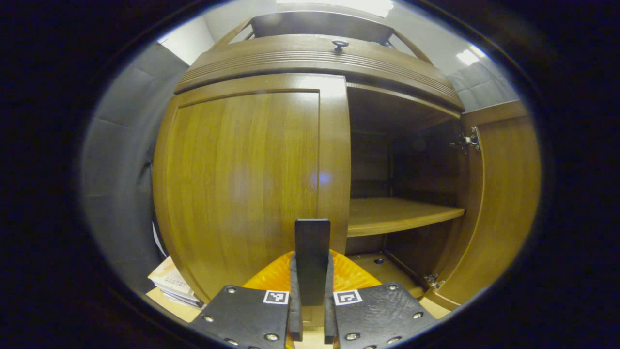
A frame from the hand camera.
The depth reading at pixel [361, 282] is 6.9 centimeters.
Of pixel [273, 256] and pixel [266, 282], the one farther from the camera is pixel [273, 256].
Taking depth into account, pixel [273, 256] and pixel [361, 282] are 8.7 centimeters apart.
